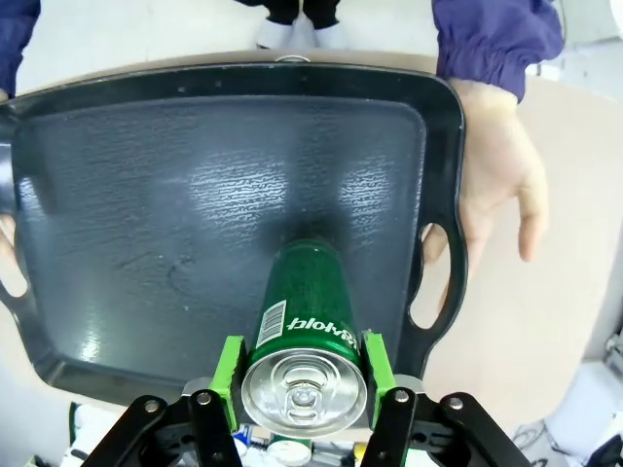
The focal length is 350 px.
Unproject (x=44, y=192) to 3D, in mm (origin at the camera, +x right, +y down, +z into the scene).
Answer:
(-275, -53, 285)

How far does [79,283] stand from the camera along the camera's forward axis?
314 millimetres

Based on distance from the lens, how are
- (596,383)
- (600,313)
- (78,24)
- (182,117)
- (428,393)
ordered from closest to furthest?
(182,117) → (428,393) → (78,24) → (596,383) → (600,313)

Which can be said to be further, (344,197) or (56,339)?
(56,339)

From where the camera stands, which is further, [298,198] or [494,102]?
[298,198]

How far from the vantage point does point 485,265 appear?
43.9cm

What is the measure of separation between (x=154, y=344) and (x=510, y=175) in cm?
35.7

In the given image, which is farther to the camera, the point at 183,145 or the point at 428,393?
the point at 428,393

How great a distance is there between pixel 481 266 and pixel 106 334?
467mm

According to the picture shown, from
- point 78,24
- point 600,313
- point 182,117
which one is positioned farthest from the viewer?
point 600,313

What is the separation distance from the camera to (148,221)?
29.5 centimetres

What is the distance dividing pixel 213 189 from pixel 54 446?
10.413ft

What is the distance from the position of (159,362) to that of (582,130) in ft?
1.996

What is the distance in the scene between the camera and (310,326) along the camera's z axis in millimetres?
128

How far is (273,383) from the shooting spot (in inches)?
4.66

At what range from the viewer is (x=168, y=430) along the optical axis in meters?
0.087

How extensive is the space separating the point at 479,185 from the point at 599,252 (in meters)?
0.384

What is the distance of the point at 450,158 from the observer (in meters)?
0.241

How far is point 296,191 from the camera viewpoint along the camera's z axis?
285mm

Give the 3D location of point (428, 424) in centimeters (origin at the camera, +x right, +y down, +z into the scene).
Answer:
(3.4, 5.4, 9.3)

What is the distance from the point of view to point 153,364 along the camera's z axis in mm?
340

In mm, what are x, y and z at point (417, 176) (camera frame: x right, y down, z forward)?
(84, -55, 278)

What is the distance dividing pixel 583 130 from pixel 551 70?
1.065 m
